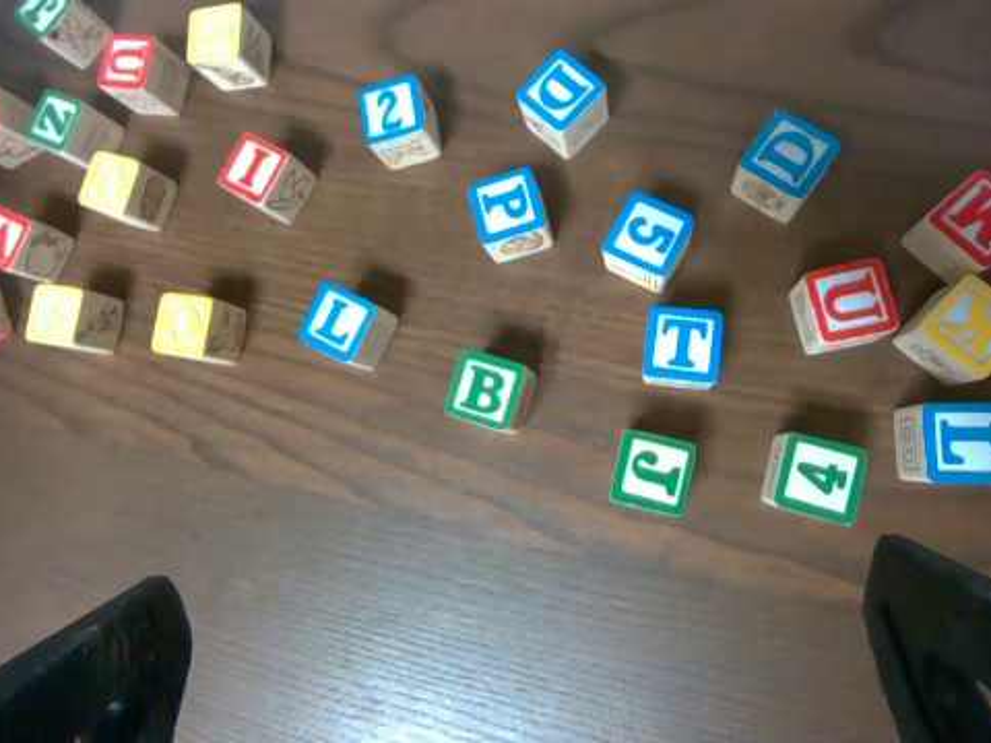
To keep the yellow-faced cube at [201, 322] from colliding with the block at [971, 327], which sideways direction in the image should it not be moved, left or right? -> Right.
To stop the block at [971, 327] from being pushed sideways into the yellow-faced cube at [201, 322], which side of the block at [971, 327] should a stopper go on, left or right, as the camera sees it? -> Left.
